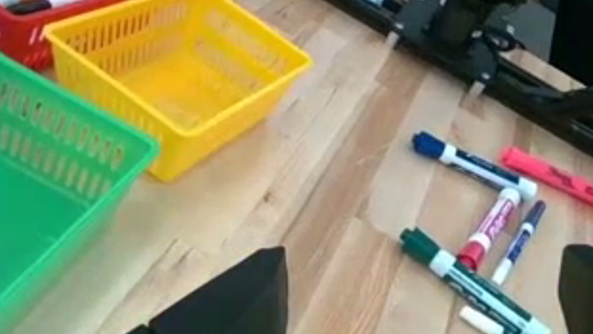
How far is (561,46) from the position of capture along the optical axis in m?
2.352

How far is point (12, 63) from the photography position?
13.57 inches

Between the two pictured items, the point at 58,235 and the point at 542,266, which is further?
the point at 542,266

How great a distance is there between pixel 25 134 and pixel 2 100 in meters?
0.021

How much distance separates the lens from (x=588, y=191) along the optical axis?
57.6cm

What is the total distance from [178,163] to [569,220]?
0.365 m

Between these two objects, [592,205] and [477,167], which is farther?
[592,205]

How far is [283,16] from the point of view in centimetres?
62.4

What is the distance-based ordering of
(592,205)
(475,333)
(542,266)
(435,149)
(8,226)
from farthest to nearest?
1. (592,205)
2. (435,149)
3. (542,266)
4. (475,333)
5. (8,226)

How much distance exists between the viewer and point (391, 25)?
66.3 cm

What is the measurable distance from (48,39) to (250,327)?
1.087ft

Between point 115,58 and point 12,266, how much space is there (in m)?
0.174

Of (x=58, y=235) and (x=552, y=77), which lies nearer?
(x=58, y=235)

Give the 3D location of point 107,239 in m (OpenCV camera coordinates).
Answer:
(-0.103, 0.040, 0.356)

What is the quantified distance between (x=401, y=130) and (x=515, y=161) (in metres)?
0.118

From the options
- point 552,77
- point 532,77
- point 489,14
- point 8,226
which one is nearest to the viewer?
point 8,226

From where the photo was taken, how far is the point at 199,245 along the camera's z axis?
37.6cm

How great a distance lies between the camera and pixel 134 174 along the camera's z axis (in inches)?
12.60

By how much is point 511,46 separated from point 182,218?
497mm

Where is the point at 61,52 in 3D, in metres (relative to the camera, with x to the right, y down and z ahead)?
(-0.132, -0.065, 0.370)

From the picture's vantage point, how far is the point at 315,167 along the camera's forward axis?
18.44 inches

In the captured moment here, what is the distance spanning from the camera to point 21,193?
357mm

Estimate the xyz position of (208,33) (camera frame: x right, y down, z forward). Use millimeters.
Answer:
(-66, -103, 492)
